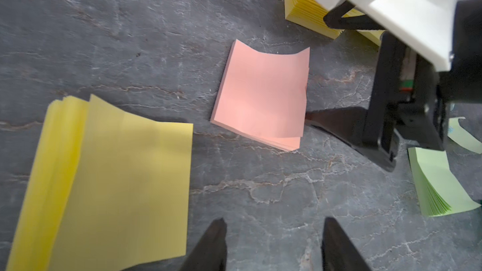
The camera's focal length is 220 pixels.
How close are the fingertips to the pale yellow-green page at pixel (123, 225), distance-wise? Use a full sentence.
The Euclidean distance from the gripper fingertips to the pale yellow-green page at pixel (123, 225) is 9 cm.
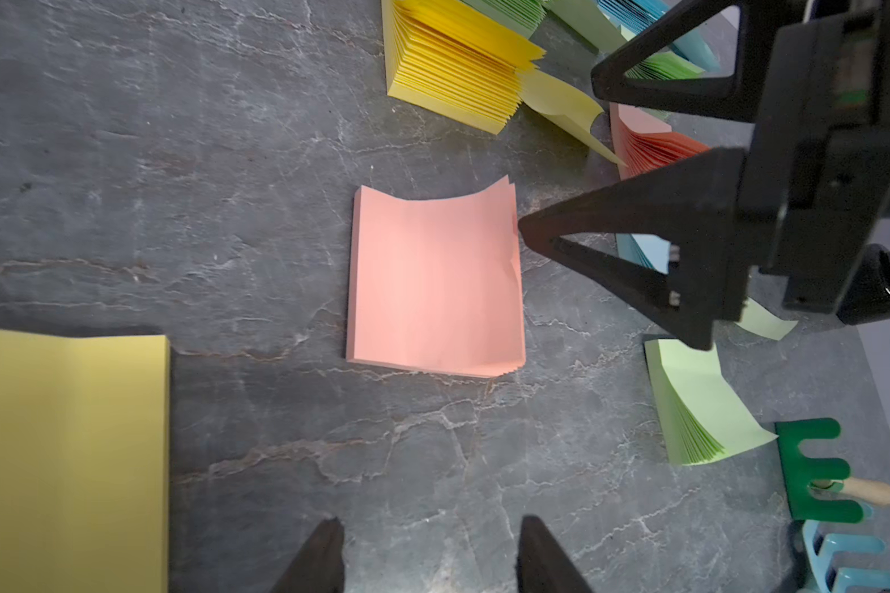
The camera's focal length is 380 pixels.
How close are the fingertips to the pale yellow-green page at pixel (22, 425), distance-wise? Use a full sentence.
The Euclidean distance from the gripper fingertips to the pale yellow-green page at pixel (22, 425) is 11 cm.
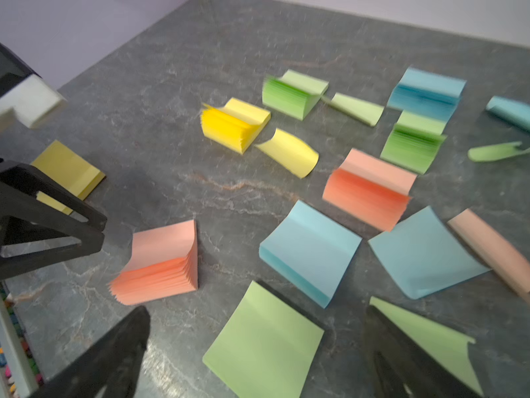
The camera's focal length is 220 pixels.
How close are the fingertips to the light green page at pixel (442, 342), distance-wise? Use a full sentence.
The Euclidean distance from the gripper fingertips to the light green page at pixel (442, 342) is 20 cm.
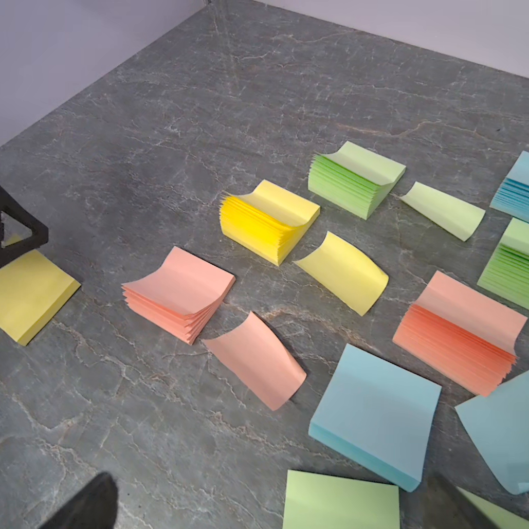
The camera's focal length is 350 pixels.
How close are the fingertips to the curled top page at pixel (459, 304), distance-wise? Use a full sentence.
The Euclidean distance from the gripper fingertips to the curled top page at pixel (459, 304) is 27 cm.
